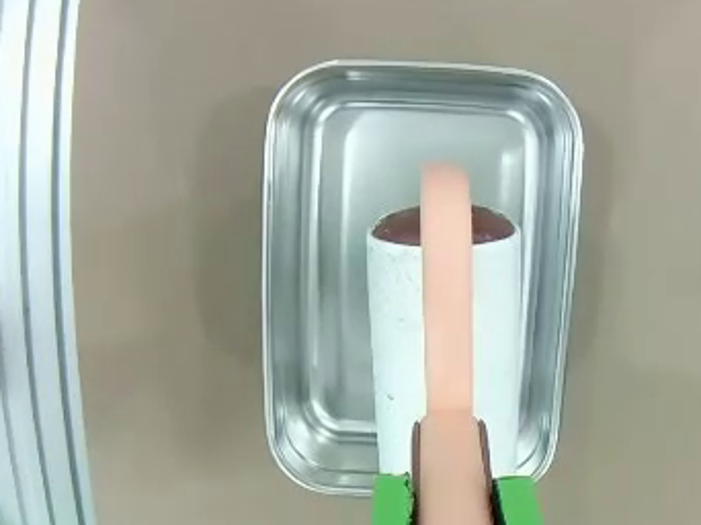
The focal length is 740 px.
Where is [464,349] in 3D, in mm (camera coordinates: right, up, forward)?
(25, -19, 163)

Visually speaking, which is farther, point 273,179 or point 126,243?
point 126,243

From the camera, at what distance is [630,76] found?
0.33 m

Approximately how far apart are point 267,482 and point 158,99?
0.20 meters

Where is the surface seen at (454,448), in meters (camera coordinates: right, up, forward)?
(0.021, -0.038, 0.147)

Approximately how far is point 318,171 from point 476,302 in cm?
17.8

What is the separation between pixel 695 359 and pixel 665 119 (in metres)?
0.12

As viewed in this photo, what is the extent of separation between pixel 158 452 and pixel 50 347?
8.17 inches

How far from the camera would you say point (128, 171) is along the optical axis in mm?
364

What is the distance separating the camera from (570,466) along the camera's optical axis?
361 mm

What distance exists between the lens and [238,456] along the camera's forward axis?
37.9 centimetres

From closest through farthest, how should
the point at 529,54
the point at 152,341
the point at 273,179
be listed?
the point at 273,179
the point at 529,54
the point at 152,341

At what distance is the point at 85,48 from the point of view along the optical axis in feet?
1.18

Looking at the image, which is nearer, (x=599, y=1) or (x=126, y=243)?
(x=599, y=1)

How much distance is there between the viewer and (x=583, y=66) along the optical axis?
0.33 meters

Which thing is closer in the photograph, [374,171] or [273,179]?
[273,179]

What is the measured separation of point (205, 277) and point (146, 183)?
5.6cm

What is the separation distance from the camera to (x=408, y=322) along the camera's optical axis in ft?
0.62

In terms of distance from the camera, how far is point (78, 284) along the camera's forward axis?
1.231 feet

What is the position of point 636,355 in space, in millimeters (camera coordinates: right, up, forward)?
(142, -45, 350)

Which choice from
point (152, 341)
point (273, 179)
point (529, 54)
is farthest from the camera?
point (152, 341)

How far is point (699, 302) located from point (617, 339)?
4.6 centimetres

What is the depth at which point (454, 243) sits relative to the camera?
0.17 m
